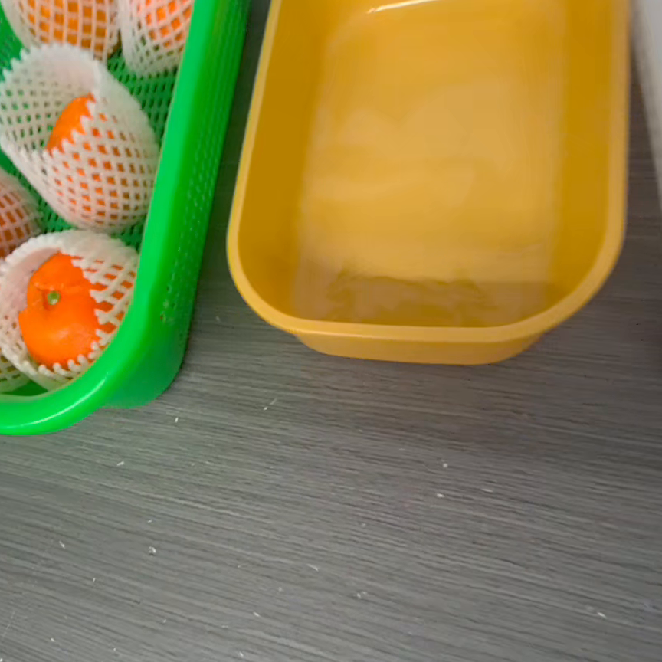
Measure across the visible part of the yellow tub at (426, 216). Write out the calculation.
Actual span ~ 16.5 cm
Opposite edges: (245, 142), (625, 152)
Apparent span = sqrt((625 - 245)**2 + (152 - 142)**2) = 380 px
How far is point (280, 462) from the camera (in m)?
0.28
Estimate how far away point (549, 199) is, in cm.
26.8
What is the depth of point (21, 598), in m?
0.31
